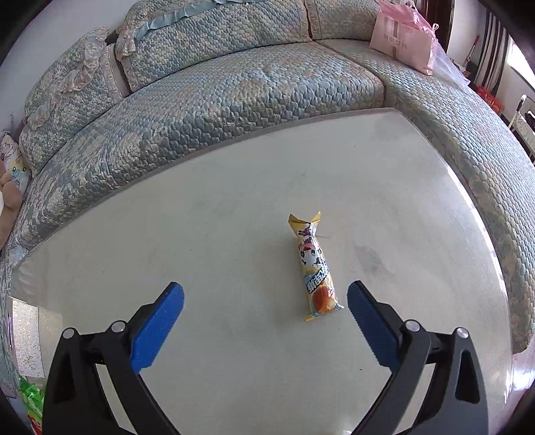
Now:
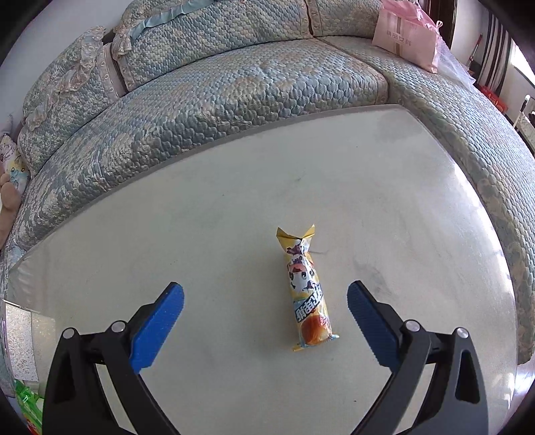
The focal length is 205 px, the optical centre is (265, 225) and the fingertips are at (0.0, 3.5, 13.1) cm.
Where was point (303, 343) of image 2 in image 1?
[314, 312]
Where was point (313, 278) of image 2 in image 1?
[320, 256]
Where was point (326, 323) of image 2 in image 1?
[333, 294]
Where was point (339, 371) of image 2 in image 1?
[347, 340]
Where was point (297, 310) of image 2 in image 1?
[308, 283]
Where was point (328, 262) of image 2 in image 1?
[331, 245]
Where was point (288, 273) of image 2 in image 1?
[299, 252]
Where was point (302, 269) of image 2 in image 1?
[312, 247]
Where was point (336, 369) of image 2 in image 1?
[343, 338]
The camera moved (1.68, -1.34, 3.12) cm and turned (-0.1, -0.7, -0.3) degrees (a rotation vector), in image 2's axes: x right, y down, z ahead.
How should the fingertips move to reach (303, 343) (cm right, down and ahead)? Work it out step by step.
Same point in image 1: (314, 312)
Lens distortion: too large to triangulate
Depth by eye ≈ 14.1 cm
Right of the camera ≈ 3.0 cm
Down from the camera ≈ 9.3 cm
Offset = (right, down, depth) − fingertips = (3.0, 9.3, 14.1) − (0.0, 3.5, 13.1) = (3.0, 5.8, 1.0) cm
Between the fingers? no
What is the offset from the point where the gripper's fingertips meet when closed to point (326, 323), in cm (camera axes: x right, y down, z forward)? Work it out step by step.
Same point in image 1: (333, 294)
Lens distortion: too large to triangulate
Depth by eye ≈ 14.3 cm
Right of the camera ≈ 4.8 cm
Down from the camera ≈ 7.7 cm
Offset = (right, down, depth) − fingertips = (4.8, 7.7, 14.3) − (0.0, 3.5, 13.1) = (4.8, 4.2, 1.2) cm
Between the fingers? no
